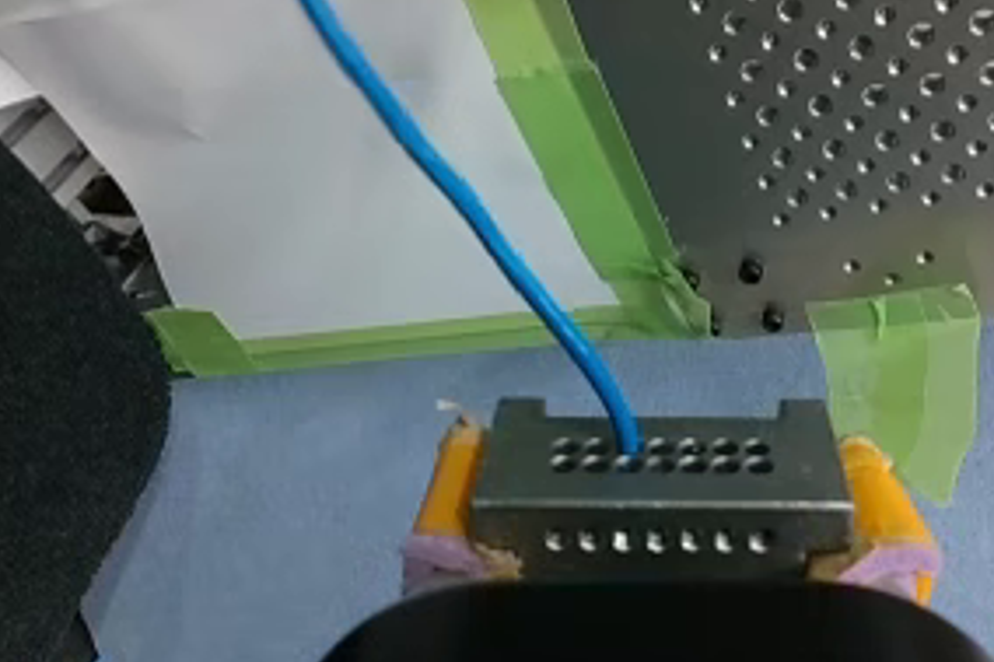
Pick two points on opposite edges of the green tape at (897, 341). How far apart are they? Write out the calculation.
Real size ≈ 8.3 cm
Edge pixels: (891, 294), (915, 489)
Size in pixels = √((915 - 891)² + (489 - 294)²) = 196 px
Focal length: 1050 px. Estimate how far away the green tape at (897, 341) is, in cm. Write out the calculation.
Depth = focal length · real size / size in pixels = 1050 · 8.3 / 196 = 44.5 cm
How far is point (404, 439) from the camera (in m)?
0.676
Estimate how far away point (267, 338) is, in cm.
59.3
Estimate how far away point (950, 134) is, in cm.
38.6
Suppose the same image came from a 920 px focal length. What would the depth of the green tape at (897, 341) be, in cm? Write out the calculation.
Depth = focal length · real size / size in pixels = 920 · 8.3 / 196 = 39.0 cm
